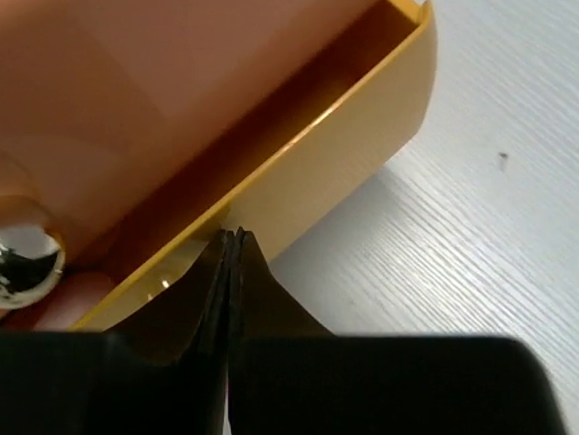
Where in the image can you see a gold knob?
(4, 259)

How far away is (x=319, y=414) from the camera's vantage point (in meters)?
0.032

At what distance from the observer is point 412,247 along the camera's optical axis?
0.293 metres

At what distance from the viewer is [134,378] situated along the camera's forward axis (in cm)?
4.2

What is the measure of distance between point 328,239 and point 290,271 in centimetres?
2.9

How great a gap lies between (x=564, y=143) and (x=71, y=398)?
30.6 centimetres

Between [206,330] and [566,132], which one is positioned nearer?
[206,330]

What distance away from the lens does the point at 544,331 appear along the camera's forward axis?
274mm

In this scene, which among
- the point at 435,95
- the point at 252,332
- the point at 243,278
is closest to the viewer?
the point at 252,332

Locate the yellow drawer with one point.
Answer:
(324,164)

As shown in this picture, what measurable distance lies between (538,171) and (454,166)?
0.043 meters

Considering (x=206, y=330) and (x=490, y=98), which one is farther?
(x=490, y=98)

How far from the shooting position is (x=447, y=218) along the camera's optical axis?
0.292 meters

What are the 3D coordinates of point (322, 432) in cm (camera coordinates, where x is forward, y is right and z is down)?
(3.1, 0.2, 1.2)

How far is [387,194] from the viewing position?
0.301m

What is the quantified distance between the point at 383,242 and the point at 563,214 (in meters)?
0.094

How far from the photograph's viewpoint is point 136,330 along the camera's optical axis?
0.079 metres

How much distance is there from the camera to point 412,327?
286mm

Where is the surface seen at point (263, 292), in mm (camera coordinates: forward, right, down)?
(98, -5, 14)
